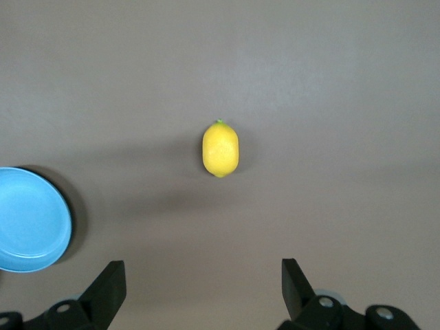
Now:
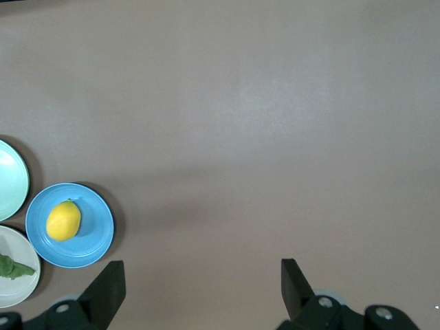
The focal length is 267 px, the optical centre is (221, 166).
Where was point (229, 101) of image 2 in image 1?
[221, 62]
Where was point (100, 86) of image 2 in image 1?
[46, 37]
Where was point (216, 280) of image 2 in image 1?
[201, 288]
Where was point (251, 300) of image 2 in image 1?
[242, 310]
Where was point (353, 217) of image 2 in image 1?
[373, 217]
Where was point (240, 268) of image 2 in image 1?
[231, 274]
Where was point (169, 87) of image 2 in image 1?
[140, 41]
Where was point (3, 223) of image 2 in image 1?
out of view
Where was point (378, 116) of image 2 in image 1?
[418, 87]
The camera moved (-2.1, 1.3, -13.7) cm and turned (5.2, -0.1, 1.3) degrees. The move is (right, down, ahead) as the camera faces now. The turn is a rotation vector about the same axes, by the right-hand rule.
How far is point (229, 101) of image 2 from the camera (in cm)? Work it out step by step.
Match in image 1: (221, 62)
Lens distortion: small
With the camera's turn undone = (221, 62) rotated by (-5.2, 0.1, -1.3) degrees = (219, 89)
Parallax in y = 89 - 101 = -12 px
Pixels from centre = 89 - 166 = -77 px
Depth = (focal length * move down - pixels from centre * move ahead) / parallax = (267 * 1.3 - (-77) * (-13.7)) / (-12) = (347.1 - 1054.9) / (-12) = -707.8 / (-12) = 59.0 cm
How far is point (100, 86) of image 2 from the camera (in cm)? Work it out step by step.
Match in image 1: (46, 37)
Lens distortion: small
With the camera's turn undone = (46, 37) rotated by (-5.2, 0.1, -1.3) degrees = (51, 70)
Parallax in x = 51 - 100 = -49 px
Pixels from centre = 51 - 221 = -170 px
Depth = (focal length * move right - pixels from centre * move ahead) / parallax = (267 * (-2.1) - (-170) * (-13.7)) / (-49) = (-560.7 - 2329) / (-49) = -2889.7 / (-49) = 59.0 cm
